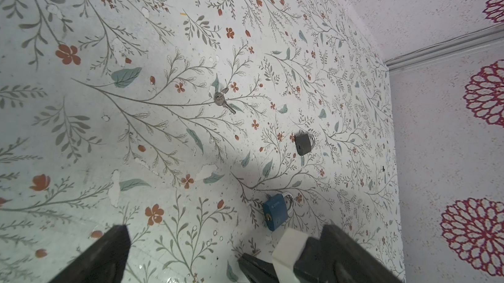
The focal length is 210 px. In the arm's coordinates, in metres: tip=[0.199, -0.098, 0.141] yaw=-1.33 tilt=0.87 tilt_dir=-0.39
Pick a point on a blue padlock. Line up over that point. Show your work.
Blue padlock: at (276, 211)
Going straight down, the gripper lands at: (141, 197)
Offset right in the image ≈ 0.183 m
Offset up in the image ≈ -0.034 m
Image right, in the arm's axes = (cos(yaw), sin(yaw)) = (cos(-1.33), sin(-1.33)) = (0.238, -0.971)
Image up, in the arm's axes = (-sin(yaw), cos(yaw)) = (0.971, 0.238)
Move = offset right * image right + offset up * image up = 0.183 * (0.238, -0.971) + (-0.034) * (0.971, 0.238) = (0.011, -0.186) m
Goal = tip + move = (0.199, -0.098) + (0.011, -0.186) = (0.210, -0.284) m
Distance to move = sqrt(0.011^2 + (-0.186)^2) = 0.186 m
Lined up before the move (within 0.02 m)? 0.186 >= 0.02, so no
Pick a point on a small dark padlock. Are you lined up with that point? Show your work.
Small dark padlock: at (305, 139)
Going straight down, the gripper lands at: (141, 197)
Offset right in the image ≈ 0.272 m
Offset up in the image ≈ 0.068 m
Image right, in the arm's axes = (cos(yaw), sin(yaw)) = (cos(-1.33), sin(-1.33)) = (0.238, -0.971)
Image up, in the arm's axes = (-sin(yaw), cos(yaw)) = (0.971, 0.238)
Move = offset right * image right + offset up * image up = 0.272 * (0.238, -0.971) + 0.068 * (0.971, 0.238) = (0.131, -0.248) m
Goal = tip + move = (0.199, -0.098) + (0.131, -0.248) = (0.330, -0.346) m
Distance to move = sqrt(0.131^2 + (-0.248)^2) = 0.280 m
Lined up (within 0.02 m)? 0.280 >= 0.02, so no
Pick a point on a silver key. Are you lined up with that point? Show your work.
Silver key: at (218, 97)
Going straight down, the gripper lands at: (141, 197)
Offset right in the image ≈ 0.093 m
Offset up in the image ≈ 0.113 m
Image right, in the arm's axes = (cos(yaw), sin(yaw)) = (cos(-1.33), sin(-1.33)) = (0.238, -0.971)
Image up, in the arm's axes = (-sin(yaw), cos(yaw)) = (0.971, 0.238)
Move = offset right * image right + offset up * image up = 0.093 * (0.238, -0.971) + 0.113 * (0.971, 0.238) = (0.132, -0.063) m
Goal = tip + move = (0.199, -0.098) + (0.132, -0.063) = (0.331, -0.161) m
Distance to move = sqrt(0.132^2 + (-0.063)^2) = 0.146 m
Lined up (within 0.02 m)? 0.146 >= 0.02, so no
